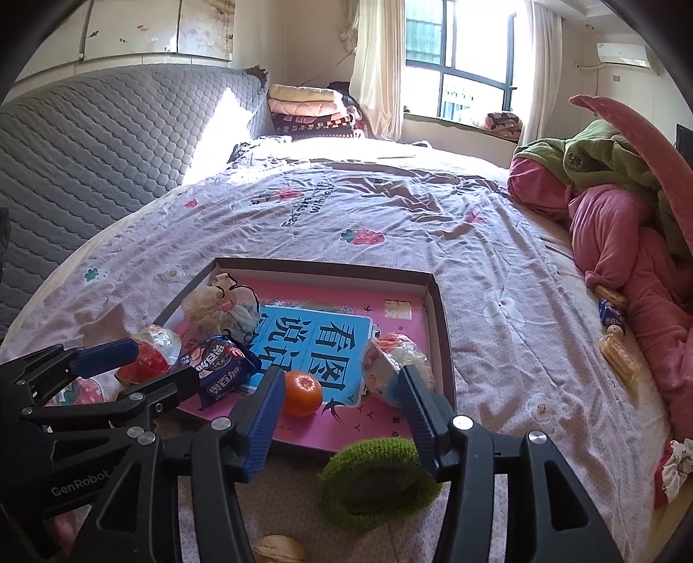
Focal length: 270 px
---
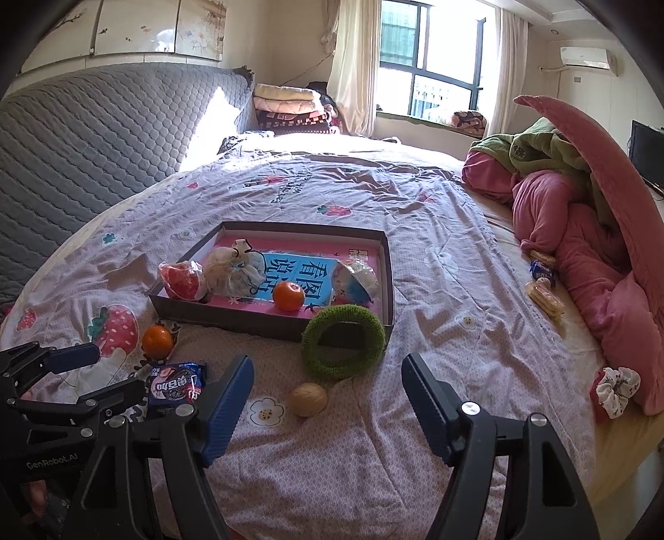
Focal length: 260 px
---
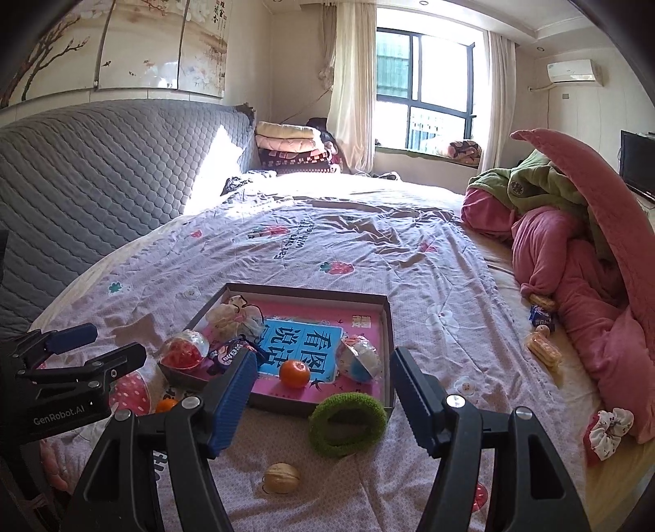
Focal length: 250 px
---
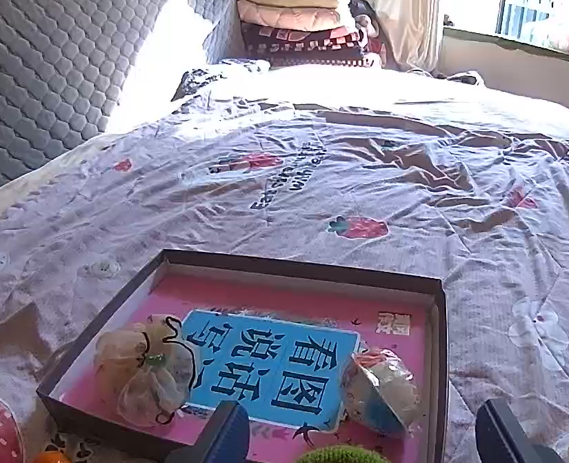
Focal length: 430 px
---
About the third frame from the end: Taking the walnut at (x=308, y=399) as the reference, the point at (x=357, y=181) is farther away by 0.51m.
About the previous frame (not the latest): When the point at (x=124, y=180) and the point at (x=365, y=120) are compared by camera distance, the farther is the point at (x=365, y=120).
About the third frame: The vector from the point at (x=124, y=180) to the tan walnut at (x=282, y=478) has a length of 0.99m.
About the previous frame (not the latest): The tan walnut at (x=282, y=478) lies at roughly 0.18m from the camera.
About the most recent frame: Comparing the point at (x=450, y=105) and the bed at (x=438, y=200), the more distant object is the point at (x=450, y=105).
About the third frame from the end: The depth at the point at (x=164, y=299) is 0.27m.
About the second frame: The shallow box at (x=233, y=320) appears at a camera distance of 0.26m.
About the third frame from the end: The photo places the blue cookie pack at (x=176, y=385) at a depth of 0.20m.
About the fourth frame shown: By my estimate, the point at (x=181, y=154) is 0.77m from the camera.
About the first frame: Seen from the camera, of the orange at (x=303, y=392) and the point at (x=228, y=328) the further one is the point at (x=228, y=328).
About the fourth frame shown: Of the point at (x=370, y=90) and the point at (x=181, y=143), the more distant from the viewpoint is the point at (x=370, y=90).
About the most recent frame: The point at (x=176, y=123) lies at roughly 0.92m from the camera.
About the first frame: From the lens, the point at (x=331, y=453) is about 0.15m away.
